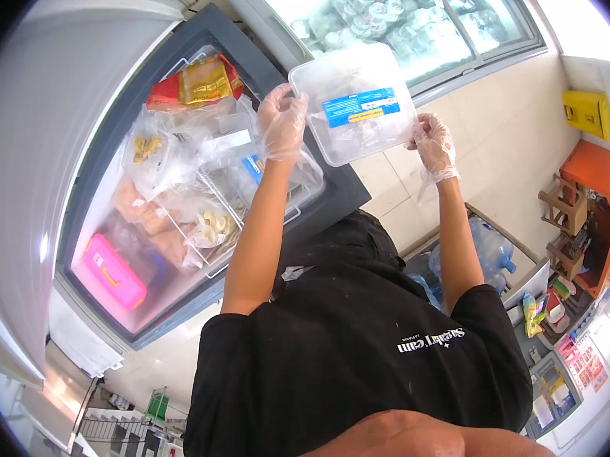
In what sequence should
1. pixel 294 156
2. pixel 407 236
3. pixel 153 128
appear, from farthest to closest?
pixel 407 236, pixel 153 128, pixel 294 156

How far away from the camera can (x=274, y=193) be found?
33.2cm

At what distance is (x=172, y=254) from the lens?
35.43 inches

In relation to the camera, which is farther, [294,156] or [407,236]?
[407,236]

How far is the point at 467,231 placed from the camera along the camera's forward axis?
0.335m

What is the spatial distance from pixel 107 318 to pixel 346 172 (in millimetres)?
1415

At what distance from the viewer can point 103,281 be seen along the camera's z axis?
2.961 ft

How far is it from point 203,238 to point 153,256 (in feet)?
2.005

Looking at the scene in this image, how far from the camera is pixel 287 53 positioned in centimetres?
38.8

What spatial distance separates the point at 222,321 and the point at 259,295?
77 millimetres

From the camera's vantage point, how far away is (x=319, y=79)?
1.145 feet

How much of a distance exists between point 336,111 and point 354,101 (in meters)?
0.039

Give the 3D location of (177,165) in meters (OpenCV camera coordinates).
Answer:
(-0.342, -0.170, 0.545)

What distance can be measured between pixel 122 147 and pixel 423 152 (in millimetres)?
810

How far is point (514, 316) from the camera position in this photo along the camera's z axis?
71.4 cm

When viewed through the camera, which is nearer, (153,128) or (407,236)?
(153,128)

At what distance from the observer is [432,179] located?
1.140ft

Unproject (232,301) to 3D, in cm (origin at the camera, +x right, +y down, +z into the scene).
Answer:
(-10.9, 10.9, 32.9)

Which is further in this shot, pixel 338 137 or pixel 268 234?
pixel 338 137

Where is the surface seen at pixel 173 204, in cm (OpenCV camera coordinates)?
(-41.6, -7.8, 65.9)

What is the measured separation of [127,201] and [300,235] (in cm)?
80.0

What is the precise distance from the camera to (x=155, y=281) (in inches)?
44.75

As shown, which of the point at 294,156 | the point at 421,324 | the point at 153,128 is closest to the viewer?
the point at 421,324
